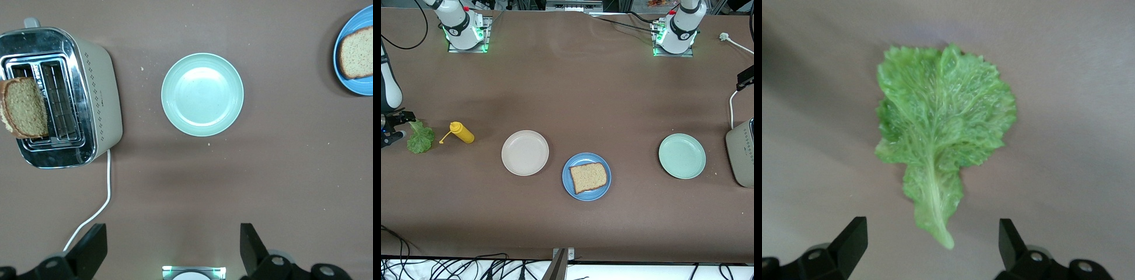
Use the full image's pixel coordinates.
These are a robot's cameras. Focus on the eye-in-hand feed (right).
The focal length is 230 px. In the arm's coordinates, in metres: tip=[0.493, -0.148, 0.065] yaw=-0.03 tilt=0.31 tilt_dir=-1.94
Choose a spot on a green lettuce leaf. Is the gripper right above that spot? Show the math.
Green lettuce leaf: at (942, 128)
Where the gripper would land: (941, 190)
Offset right in the image ≈ 0.001 m
Offset up in the image ≈ 0.058 m
Image right, in the arm's axes = (cos(yaw), sin(yaw)) = (cos(-0.03), sin(-0.03)) = (1.000, -0.030)
Image up, in the arm's axes = (-sin(yaw), cos(yaw)) = (0.030, 1.000)
Move = offset right × image right + offset up × image up = 0.001 × (1.000, -0.030) + 0.058 × (0.030, 1.000) = (0.003, 0.058) m
Target = tip + move = (0.493, -0.148) + (0.003, 0.058) = (0.496, -0.090) m
Length of the move = √(0.003² + 0.058²) = 0.058 m
Lined up (within 0.02 m)? 0.058 ≥ 0.02, so no
